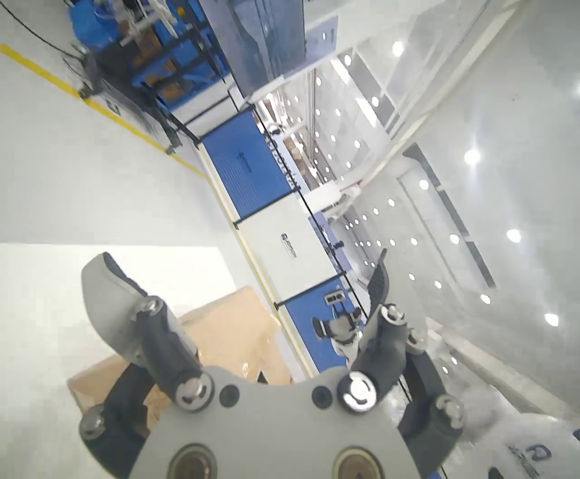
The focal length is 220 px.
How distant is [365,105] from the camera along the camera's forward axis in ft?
17.263

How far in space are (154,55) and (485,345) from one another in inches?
326.04

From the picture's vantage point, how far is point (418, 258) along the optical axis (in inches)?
261.48

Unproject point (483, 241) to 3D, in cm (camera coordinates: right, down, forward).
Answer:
(451.5, -3.8, 452.7)

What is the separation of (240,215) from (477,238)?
5.219 m

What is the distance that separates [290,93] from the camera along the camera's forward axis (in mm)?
5866

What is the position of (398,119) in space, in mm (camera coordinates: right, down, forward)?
(2717, -2779, 4719)

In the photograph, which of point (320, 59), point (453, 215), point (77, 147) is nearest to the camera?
point (77, 147)

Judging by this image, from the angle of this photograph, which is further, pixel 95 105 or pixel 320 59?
pixel 320 59

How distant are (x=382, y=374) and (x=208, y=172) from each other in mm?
3635

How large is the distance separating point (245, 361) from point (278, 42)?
2655 mm

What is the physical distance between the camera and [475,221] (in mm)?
4521

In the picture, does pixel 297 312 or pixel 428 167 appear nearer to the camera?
pixel 297 312

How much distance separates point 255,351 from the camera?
1.242 ft

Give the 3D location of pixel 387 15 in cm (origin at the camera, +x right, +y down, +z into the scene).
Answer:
(149.8, -308.5, 268.3)

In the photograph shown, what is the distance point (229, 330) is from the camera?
0.327 m

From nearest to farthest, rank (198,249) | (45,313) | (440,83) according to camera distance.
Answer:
(45,313)
(198,249)
(440,83)

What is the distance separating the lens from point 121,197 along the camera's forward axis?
4.455ft

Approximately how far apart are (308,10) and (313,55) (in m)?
0.589

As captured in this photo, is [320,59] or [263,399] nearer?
[263,399]

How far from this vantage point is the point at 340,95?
556.1 cm

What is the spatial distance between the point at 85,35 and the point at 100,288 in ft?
9.330

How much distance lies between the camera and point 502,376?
4348 millimetres
